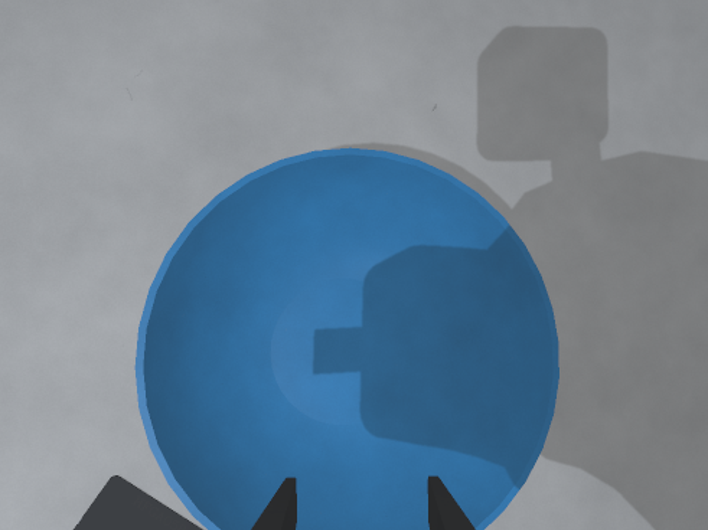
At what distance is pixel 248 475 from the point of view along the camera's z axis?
241mm

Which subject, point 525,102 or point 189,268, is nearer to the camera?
point 189,268

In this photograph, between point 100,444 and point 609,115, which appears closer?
point 100,444

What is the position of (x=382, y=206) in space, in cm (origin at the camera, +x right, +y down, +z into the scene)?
(1.4, -2.8, 26.4)

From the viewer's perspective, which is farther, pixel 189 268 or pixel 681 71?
pixel 681 71

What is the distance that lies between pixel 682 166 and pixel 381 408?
0.229 meters

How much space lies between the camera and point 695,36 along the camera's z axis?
1.102ft

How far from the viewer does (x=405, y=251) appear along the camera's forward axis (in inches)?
10.91

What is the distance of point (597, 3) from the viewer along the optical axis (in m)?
0.328

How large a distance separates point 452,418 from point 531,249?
10.3 cm

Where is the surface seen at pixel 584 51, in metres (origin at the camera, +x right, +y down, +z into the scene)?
(0.137, -0.127, 0.323)

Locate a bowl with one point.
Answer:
[346,350]

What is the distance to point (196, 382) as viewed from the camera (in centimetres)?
24.3

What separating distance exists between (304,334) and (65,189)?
13.7 centimetres

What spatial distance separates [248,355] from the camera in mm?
267

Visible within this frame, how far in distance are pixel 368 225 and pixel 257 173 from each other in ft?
0.219

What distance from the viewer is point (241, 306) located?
0.865 feet

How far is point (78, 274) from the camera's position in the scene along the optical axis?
265mm
